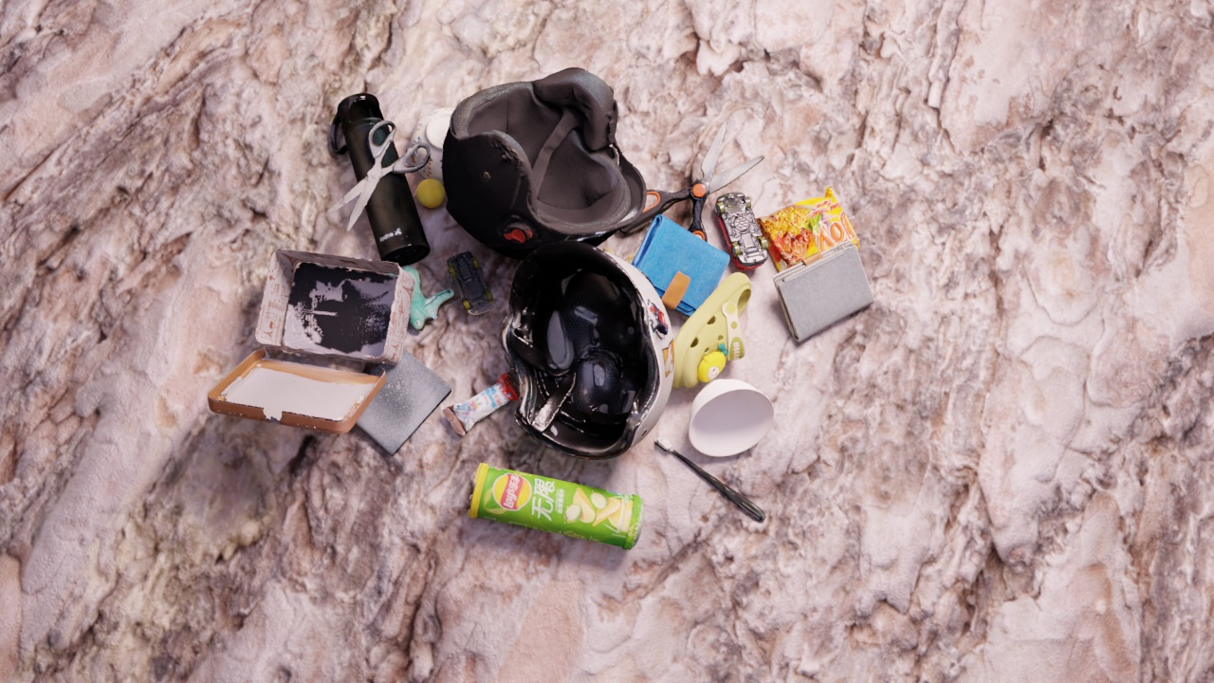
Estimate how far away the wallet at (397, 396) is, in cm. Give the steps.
Edges: (426, 366), (366, 434)
True size ≈ 12.1 cm
Size in the image = sqrt((426 - 366)^2 + (434 - 366)^2) = 91 px
Focal length ≈ 870 px
Distance = focal length * true size / size in the image = 870 * 12.1 / 91 = 115.7 cm
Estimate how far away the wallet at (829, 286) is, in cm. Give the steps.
Edges: (784, 311), (865, 272)
True size ≈ 12.7 cm
Size in the image = sqrt((865 - 784)^2 + (311 - 272)^2) = 90 px
Distance = focal length * true size / size in the image = 870 * 12.7 / 90 = 122.8 cm
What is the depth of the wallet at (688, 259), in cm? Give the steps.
Edges: (640, 244), (715, 289)
True size ≈ 11.8 cm
Size in the image = sqrt((715 - 640)^2 + (289 - 244)^2) = 87 px
Distance = focal length * true size / size in the image = 870 * 11.8 / 87 = 118.0 cm
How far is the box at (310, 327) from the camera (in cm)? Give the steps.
Edges: (211, 410), (413, 279)
True size ≈ 30.6 cm
Size in the image = sqrt((413 - 211)^2 + (410 - 279)^2) = 241 px
Distance = focal length * true size / size in the image = 870 * 30.6 / 241 = 110.5 cm
